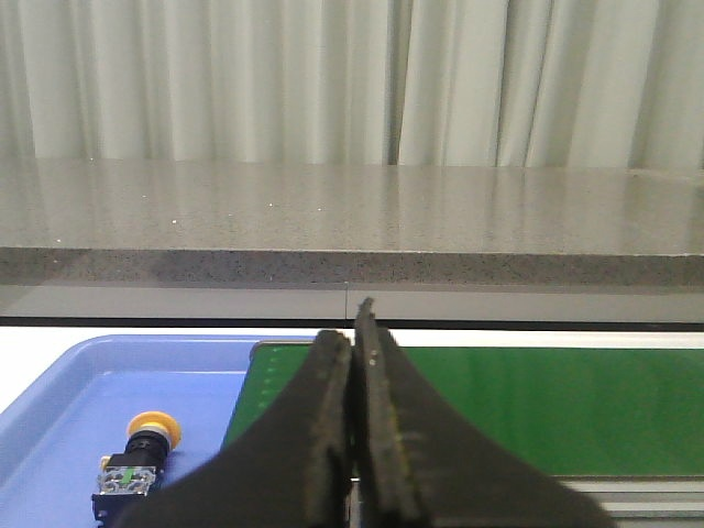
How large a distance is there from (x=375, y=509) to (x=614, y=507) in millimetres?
302

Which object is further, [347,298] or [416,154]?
[416,154]

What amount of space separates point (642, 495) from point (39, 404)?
17.22 inches

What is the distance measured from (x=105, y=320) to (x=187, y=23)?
0.709m

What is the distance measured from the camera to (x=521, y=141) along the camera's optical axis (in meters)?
1.201

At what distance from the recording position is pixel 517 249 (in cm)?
62.5

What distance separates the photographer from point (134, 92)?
1146mm

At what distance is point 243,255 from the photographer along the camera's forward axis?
603 mm

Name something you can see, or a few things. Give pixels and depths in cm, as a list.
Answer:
- button (138, 468): 36.2 cm
- blue tray (66, 407): 46.8 cm

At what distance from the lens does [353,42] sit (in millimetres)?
1118

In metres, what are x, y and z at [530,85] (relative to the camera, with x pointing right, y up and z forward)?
(0.381, 0.331, 1.164)

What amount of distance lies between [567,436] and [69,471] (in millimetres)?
348

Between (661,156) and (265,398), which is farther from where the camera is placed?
(661,156)

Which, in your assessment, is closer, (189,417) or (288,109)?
(189,417)

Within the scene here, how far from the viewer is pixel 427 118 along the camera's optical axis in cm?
118.4

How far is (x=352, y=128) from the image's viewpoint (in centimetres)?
118.7

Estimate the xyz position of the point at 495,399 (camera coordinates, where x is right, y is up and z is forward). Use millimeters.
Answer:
(99, -111, 375)

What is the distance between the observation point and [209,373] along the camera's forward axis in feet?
1.723
